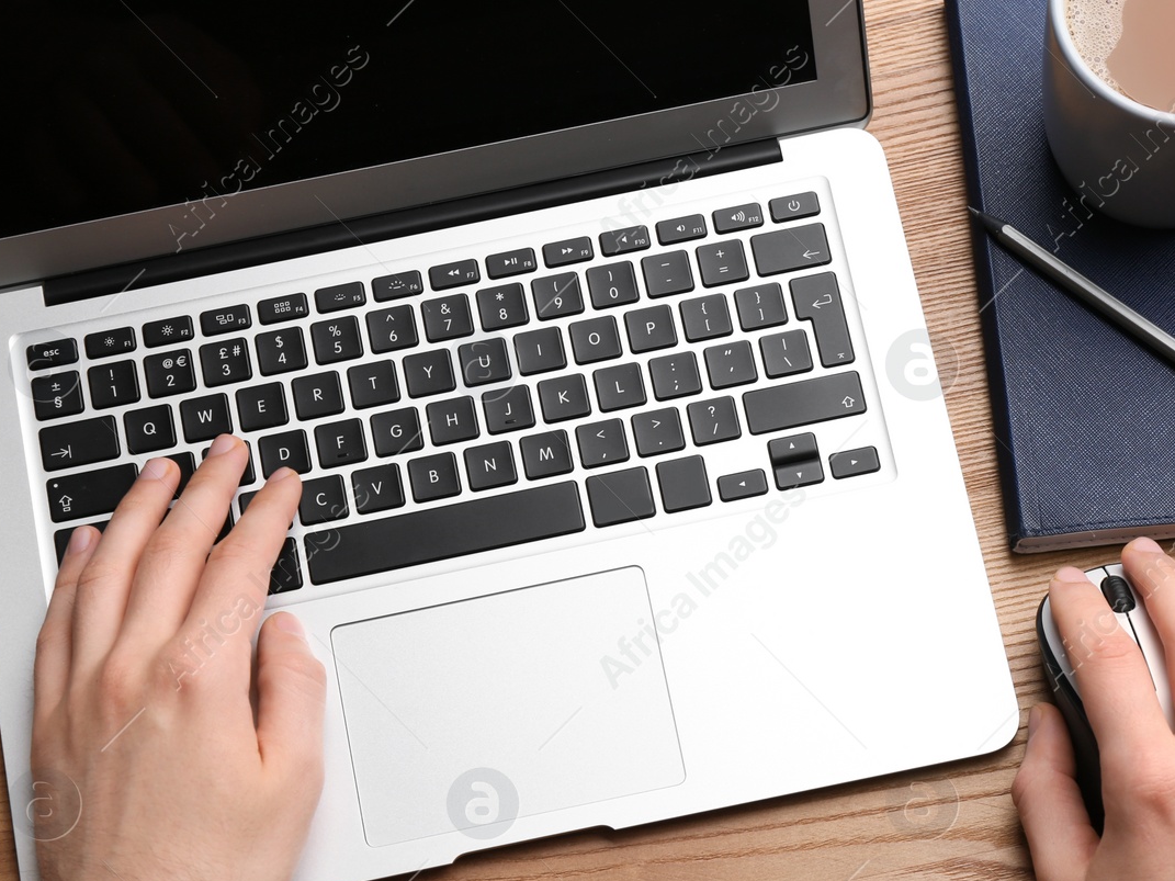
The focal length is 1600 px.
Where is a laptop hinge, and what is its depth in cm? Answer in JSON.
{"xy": [407, 223], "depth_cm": 55.3}
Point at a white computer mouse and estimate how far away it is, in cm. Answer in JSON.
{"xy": [1068, 678], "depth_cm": 51.5}
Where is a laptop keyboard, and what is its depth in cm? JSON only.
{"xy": [486, 388], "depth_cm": 53.5}
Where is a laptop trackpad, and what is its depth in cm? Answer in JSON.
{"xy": [507, 706], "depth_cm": 51.7}
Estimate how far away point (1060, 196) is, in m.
0.565
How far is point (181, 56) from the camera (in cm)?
50.4
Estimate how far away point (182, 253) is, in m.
0.555
